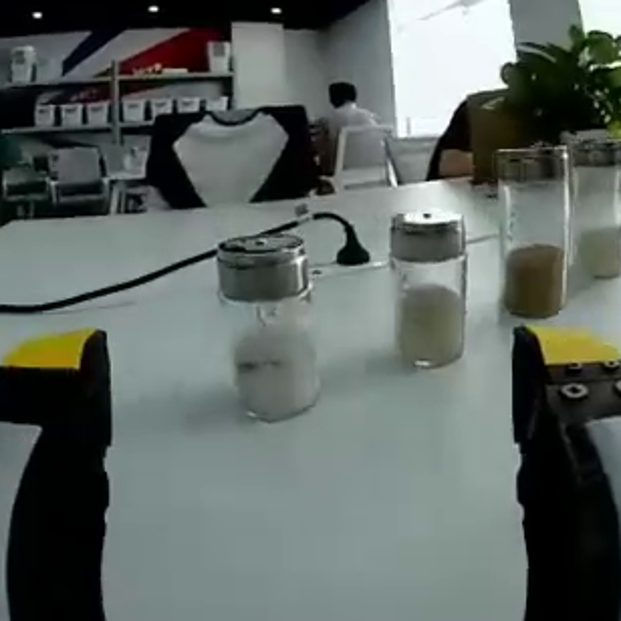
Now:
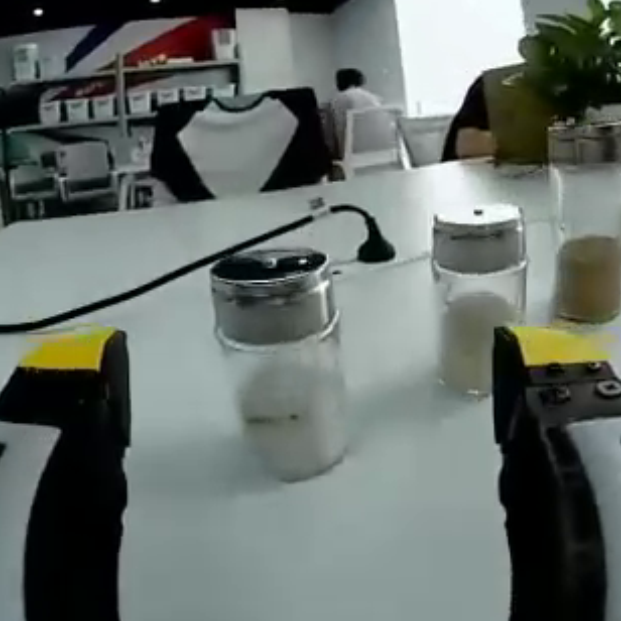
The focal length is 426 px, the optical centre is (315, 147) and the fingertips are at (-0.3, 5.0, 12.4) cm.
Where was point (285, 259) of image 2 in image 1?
[273, 242]
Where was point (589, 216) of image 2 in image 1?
[533, 227]
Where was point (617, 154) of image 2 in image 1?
[556, 172]
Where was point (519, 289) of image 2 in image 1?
[460, 281]
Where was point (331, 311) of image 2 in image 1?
[306, 280]
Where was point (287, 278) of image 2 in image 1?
[275, 253]
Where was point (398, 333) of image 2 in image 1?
[363, 319]
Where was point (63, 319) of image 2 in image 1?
[65, 304]
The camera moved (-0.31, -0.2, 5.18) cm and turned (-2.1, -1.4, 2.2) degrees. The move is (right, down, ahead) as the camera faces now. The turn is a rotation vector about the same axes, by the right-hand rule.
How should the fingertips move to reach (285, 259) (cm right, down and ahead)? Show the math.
Match in image 1: (273, 242)
Lens distortion: small
Corrected for the turn = (273, 242) rotated by (2.1, 1.4, -2.2) degrees = (287, 227)
Disparity in y = 227 - 259 = -32 px
Pixels from centre = 227 - 147 = 80 px
Depth = (focal length · move down - pixels from centre · move ahead) / disparity = (426 · (-0.2) - 80 · 5.18) / (-32) = (-85.2 - 414.4) / (-32) = -499.6 / (-32) = 15.6 cm
Right of the camera = (x - centre x) · depth / focal length = (285 - 315) · 15.6 / 426 = -1.1 cm
Down from the camera = (y - centre y) · depth / focal length = (259 - 147) · 15.6 / 426 = 4.1 cm
Offset = (right, down, depth) - fingertips = (-1.1, 4.1, 15.6) - (-0.3, 5.0, 12.4) = (-0.8, -0.9, 3.2) cm
Between the fingers? no
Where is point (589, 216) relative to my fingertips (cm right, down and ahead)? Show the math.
Match in image 1: (533, 227)
Lens distortion: too large to triangulate
Depth by eye ≈ 20.6 cm
Right of the camera ≈ 15.8 cm
Down from the camera ≈ 4.0 cm
Offset = (right, down, depth) - fingertips = (15.8, 4.0, 20.6) - (-0.3, 5.0, 12.4) = (16.1, -1.0, 8.2) cm
Between the fingers? no
